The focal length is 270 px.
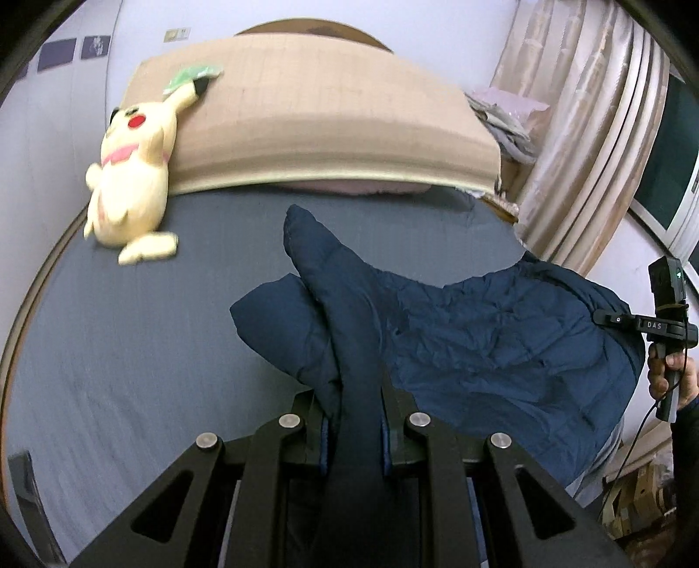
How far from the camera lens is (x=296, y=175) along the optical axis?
52.5 centimetres

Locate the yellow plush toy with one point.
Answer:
(131, 171)

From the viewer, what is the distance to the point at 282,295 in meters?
0.117

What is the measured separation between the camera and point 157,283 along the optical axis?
0.329m

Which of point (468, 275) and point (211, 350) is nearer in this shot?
point (211, 350)

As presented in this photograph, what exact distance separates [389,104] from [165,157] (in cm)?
47.8

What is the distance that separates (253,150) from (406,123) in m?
0.331

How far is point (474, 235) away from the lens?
28.76 inches

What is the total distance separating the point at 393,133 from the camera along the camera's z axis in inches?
19.52

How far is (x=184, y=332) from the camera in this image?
0.961 ft

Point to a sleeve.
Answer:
(306, 245)

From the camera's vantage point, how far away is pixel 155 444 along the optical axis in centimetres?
19.1

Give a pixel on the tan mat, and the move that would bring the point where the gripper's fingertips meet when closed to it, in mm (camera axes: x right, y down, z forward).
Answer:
(328,118), offset (-42, -399, 317)

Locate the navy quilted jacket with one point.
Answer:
(494,345)

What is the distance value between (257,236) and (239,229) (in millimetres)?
43

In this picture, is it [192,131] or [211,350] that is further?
[192,131]

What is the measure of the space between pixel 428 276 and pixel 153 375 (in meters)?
0.481

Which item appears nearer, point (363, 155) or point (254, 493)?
point (254, 493)

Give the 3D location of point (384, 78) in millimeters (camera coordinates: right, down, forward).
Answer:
(85, -538, 479)

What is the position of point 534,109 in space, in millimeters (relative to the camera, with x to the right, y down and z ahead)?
(1162, -1188, 1036)

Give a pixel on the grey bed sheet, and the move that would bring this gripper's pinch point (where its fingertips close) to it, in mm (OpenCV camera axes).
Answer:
(131, 350), offset (-274, 29, 119)

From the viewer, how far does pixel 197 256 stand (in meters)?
0.389
